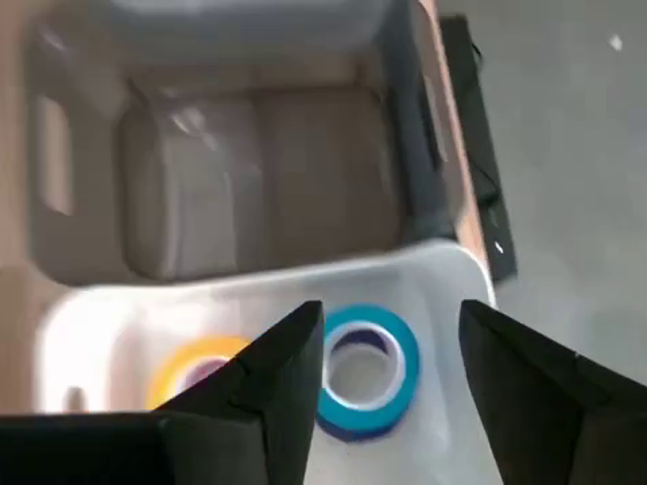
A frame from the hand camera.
far object pixel <204, 244> vs pixel <630, 202> - pixel <630, 202>
pixel <219, 112> camera range - 28.7 centimeters
front-most of pixel <421, 224>, pixel <596, 175> - pixel <421, 224>
depth of pixel <572, 396> - 5.8 centimeters
camera range to pixel <294, 85> - 29.3 centimeters
point-to-point distance pixel <421, 224>–pixel <219, 112> - 14.9 centimeters
